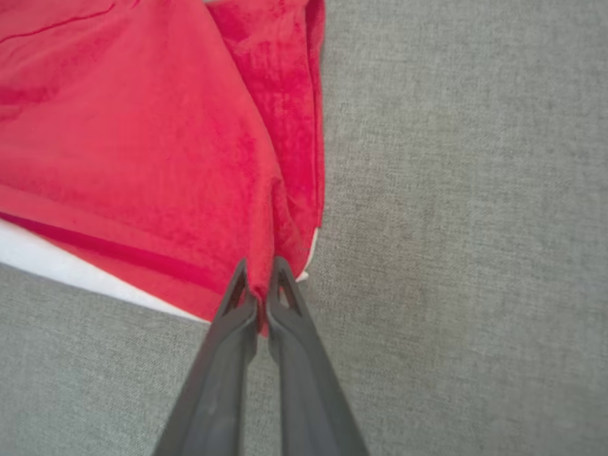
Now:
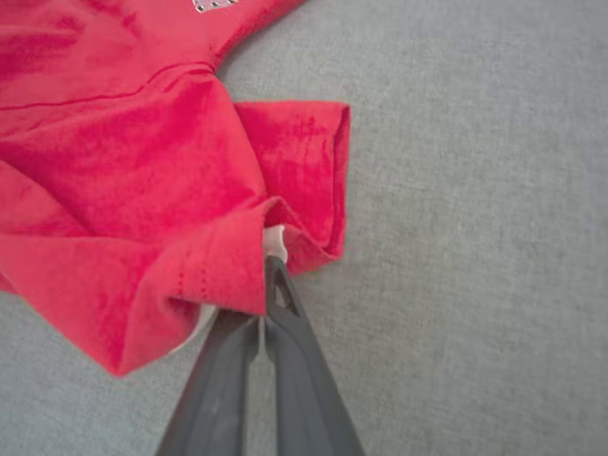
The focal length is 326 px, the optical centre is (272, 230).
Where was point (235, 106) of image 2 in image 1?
[208, 6]
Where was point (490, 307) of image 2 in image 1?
[479, 167]
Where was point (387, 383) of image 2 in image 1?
[378, 252]
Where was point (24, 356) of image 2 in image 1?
[18, 277]
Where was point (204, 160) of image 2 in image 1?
[179, 61]
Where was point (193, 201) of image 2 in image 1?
[171, 102]
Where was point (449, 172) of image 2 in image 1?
[430, 45]
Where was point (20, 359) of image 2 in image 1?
[13, 281]
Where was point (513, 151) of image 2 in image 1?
[495, 18]
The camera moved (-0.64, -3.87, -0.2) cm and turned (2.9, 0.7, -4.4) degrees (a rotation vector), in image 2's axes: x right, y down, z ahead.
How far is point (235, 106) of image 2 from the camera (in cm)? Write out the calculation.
Same point in image 1: (208, 6)
Lens distortion: small
With the camera's turn undone = (208, 6) rotated by (-2.9, -0.7, 4.4) degrees = (222, 25)
Parallax in y = 25 - 106 = -81 px
Pixels from centre = 25 - 230 = -205 px
Depth = (focal length * move down - pixels from centre * move ahead) / parallax = (326 * (-3.87) - (-205) * (-0.2)) / (-81) = (-1261.62 - 41) / (-81) = -1302.62 / (-81) = 16.1 cm
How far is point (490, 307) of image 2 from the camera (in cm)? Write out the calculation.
Same point in image 1: (479, 167)
Lens distortion: small
With the camera's turn undone = (479, 167) rotated by (-2.9, -0.7, 4.4) degrees = (476, 200)
Parallax in y = 200 - 307 = -107 px
Pixels from centre = 200 - 230 = -30 px
Depth = (focal length * move down - pixels from centre * move ahead) / parallax = (326 * (-3.87) - (-30) * (-0.2)) / (-107) = (-1261.62 - 6) / (-107) = -1267.62 / (-107) = 11.8 cm
